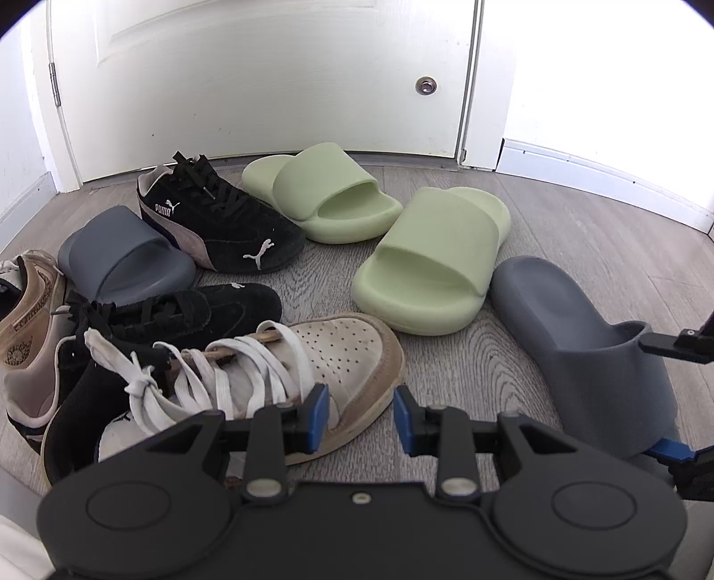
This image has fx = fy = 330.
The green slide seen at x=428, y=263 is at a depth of 26.8 cm.
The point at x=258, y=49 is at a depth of 36.6 cm.
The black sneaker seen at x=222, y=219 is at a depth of 29.8 cm.
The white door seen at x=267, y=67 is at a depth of 38.9 cm.
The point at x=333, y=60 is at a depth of 38.8 cm.
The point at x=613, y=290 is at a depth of 32.0 cm.
